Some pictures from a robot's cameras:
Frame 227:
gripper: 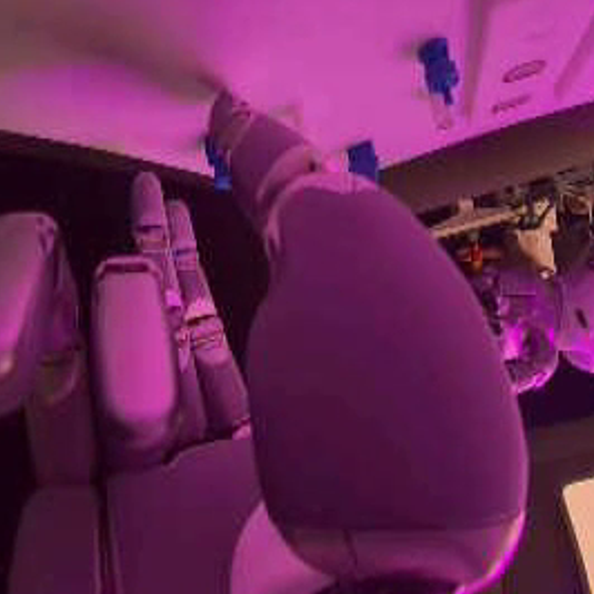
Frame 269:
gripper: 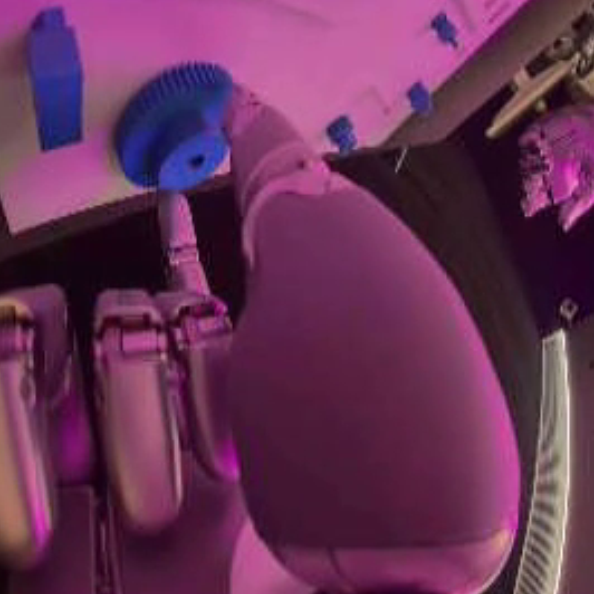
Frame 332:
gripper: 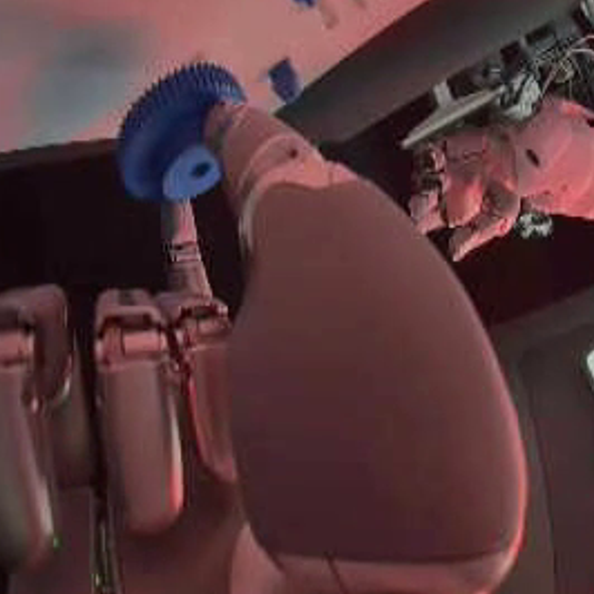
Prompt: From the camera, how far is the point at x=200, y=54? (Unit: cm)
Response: 14.3

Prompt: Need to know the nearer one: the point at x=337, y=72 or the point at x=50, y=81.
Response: point at x=50, y=81

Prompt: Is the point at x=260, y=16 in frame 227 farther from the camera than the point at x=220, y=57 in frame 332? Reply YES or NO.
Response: NO.

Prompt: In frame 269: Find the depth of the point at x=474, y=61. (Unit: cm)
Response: 28.5

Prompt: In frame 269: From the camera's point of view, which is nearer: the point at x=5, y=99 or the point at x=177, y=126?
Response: point at x=5, y=99

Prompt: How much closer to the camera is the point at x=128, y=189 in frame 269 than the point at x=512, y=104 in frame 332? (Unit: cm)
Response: 92.4

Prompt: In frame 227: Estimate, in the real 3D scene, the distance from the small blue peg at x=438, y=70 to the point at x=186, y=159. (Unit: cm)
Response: 12.7

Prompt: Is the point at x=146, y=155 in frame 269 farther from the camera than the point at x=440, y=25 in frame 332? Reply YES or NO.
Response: NO.

